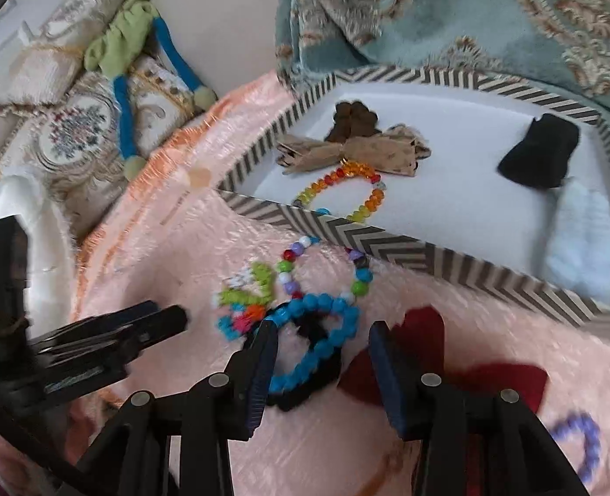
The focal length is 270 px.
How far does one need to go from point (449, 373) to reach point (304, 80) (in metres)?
0.410

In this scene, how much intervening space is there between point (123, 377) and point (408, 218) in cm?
19.9

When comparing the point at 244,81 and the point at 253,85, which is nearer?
the point at 253,85

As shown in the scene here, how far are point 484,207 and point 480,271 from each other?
74mm

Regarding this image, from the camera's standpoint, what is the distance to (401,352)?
0.294 ft

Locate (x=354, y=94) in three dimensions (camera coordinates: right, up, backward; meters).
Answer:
(0.062, 0.201, -0.307)

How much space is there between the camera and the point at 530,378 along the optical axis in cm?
8.2

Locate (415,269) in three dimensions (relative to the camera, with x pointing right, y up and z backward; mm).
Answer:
(66, -13, -153)

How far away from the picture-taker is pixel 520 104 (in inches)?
7.28

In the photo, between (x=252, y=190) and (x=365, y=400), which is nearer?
(x=365, y=400)

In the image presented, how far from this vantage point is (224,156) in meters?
0.364

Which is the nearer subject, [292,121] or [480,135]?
[480,135]

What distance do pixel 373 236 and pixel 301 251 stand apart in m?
0.068

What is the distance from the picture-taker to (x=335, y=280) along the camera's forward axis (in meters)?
0.178

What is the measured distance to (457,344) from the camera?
0.124 metres

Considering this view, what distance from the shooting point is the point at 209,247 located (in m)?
0.245

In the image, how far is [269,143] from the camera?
26.1 centimetres

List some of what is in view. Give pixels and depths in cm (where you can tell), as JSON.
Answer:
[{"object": "striped-rim white tray", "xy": [447, 258], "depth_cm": 12.1}, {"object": "red bow", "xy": [491, 374]}, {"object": "blue bead bracelet", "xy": [315, 344]}, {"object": "multicolour bracelet", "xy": [324, 269]}, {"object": "purple bracelet", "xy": [578, 444]}, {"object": "black pouch", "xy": [539, 153], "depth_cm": 13.5}]
